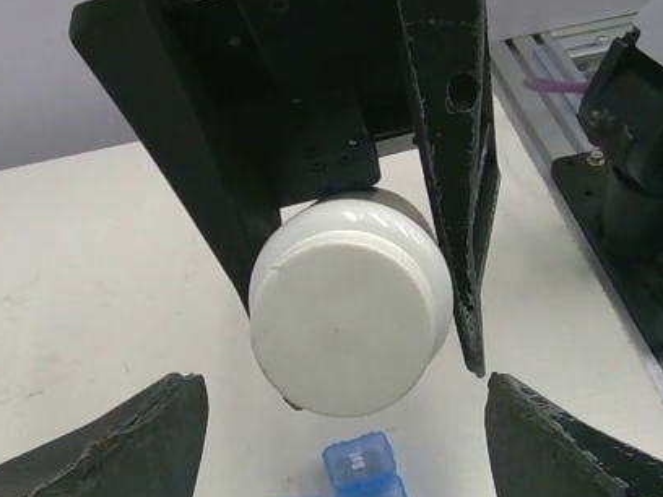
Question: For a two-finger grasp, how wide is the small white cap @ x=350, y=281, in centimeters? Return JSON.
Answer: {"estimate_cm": 5}

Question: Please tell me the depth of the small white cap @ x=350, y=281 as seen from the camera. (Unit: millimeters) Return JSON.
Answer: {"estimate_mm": 128}

